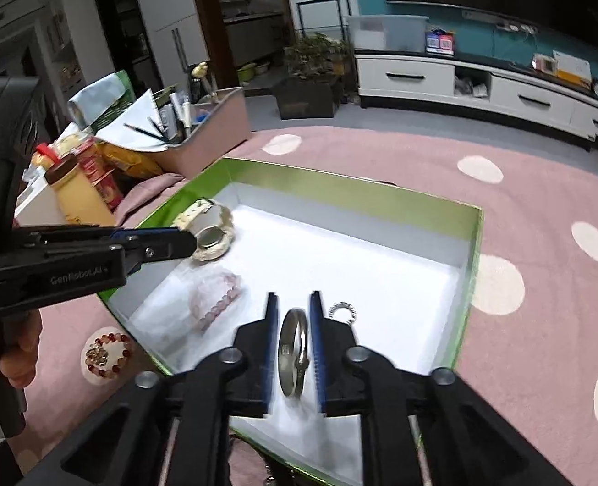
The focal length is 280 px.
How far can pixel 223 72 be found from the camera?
228.2cm

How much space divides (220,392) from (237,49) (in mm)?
3314

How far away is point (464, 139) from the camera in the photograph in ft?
4.03

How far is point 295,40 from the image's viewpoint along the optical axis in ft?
5.63

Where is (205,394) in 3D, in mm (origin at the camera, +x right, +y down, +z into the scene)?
(-24, 40, 64)

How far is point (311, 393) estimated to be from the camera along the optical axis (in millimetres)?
183

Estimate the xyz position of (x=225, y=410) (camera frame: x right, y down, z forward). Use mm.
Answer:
(-20, 46, 65)

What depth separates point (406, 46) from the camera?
125.9 centimetres

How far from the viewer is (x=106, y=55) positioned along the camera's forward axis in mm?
2320

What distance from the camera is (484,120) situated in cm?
134.3

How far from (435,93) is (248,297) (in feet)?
5.51

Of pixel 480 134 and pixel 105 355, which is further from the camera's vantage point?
pixel 480 134

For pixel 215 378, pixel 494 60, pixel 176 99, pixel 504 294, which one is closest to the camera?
pixel 215 378

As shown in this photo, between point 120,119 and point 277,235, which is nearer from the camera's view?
point 277,235

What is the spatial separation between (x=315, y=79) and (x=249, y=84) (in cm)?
145.1

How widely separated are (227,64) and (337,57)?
4.253 feet

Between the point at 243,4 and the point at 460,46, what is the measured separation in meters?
3.16

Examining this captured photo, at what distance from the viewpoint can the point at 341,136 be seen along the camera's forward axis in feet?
1.44

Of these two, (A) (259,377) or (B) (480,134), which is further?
(B) (480,134)

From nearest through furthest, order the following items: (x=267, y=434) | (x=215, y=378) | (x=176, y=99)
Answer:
(x=215, y=378)
(x=267, y=434)
(x=176, y=99)

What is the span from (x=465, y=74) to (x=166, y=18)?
265.7cm

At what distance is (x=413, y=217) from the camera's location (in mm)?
225

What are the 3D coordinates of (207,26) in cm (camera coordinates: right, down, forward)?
(-82.0, -193.1, 188.9)
